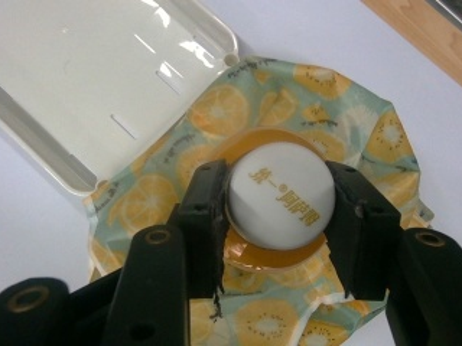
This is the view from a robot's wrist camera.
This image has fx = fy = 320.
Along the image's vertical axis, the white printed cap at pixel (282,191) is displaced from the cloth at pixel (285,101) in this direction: down.
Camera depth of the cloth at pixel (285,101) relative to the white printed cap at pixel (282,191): farther.
